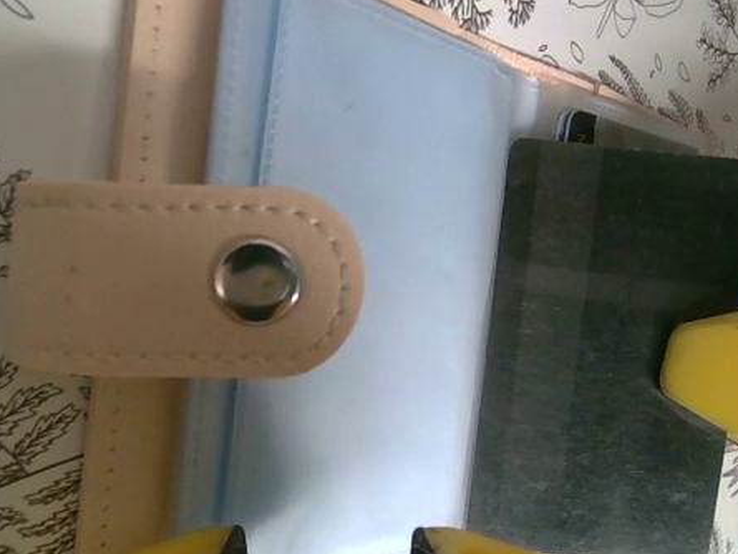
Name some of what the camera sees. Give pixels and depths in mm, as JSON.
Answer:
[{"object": "card holder", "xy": [345, 252], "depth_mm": 74}]

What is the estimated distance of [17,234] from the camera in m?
0.068

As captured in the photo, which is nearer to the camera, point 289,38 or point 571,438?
point 289,38

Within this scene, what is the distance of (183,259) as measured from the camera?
0.069 metres

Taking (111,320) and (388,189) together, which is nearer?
(111,320)

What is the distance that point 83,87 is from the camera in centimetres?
8.5

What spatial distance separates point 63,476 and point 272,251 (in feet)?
0.161

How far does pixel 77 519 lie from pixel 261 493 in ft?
0.092

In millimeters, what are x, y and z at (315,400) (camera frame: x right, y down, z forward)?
(-9, 20, 106)

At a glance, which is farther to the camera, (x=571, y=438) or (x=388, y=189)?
(x=571, y=438)

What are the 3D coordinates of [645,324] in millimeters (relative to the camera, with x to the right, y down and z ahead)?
(57, 10, 137)

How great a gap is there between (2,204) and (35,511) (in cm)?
4.3

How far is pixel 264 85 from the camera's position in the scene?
0.095m

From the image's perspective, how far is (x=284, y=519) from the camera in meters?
0.104

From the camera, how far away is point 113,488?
0.302 feet

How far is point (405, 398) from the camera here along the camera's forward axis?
120 mm

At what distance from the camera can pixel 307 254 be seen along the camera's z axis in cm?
7.2
